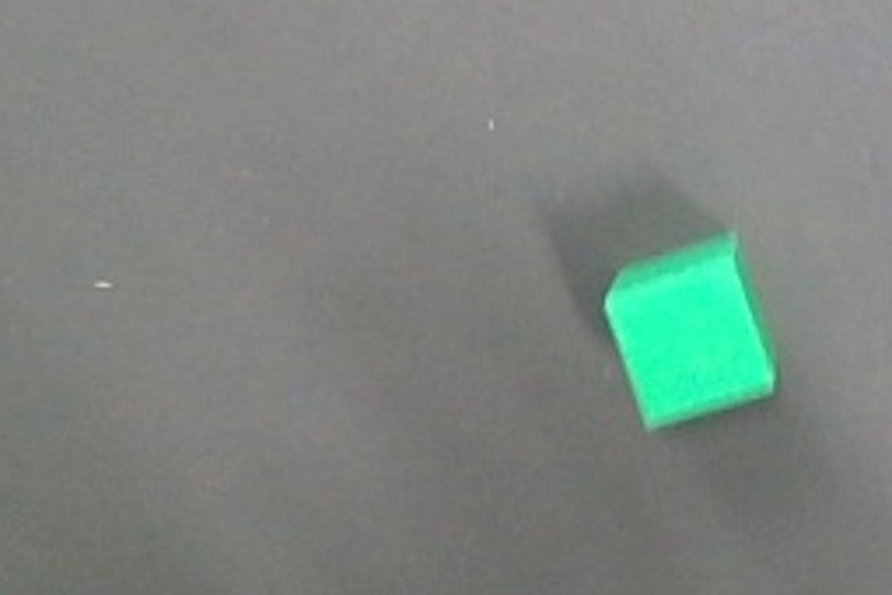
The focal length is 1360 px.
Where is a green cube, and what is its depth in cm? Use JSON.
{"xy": [683, 306], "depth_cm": 34.4}
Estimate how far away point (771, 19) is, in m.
0.36
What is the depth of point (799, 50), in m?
0.36
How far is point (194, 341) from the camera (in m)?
0.40
